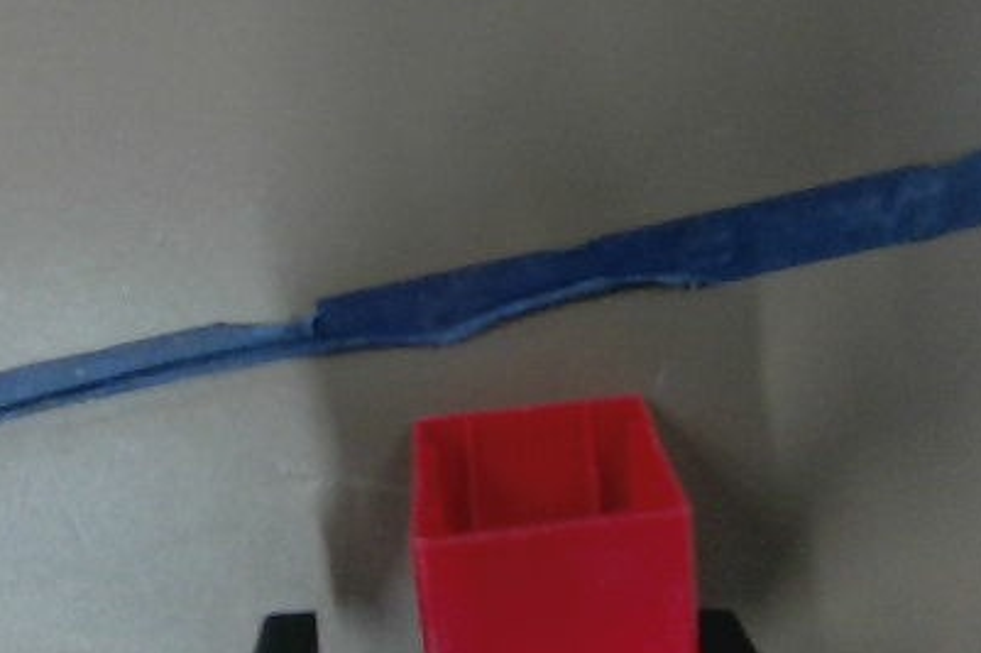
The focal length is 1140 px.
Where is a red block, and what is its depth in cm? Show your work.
Location: (497, 541)
Opposite edges: (424, 638), (695, 621)
Span in the image = sqrt((695 - 424)^2 + (638 - 621)^2) = 272 px
Real span: about 3.1 cm
Distance = focal length * real span / span in the image = 1140 * 3.1 / 272 = 13.0 cm
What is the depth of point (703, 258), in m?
0.15
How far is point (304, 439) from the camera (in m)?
0.16
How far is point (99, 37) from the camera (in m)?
0.14
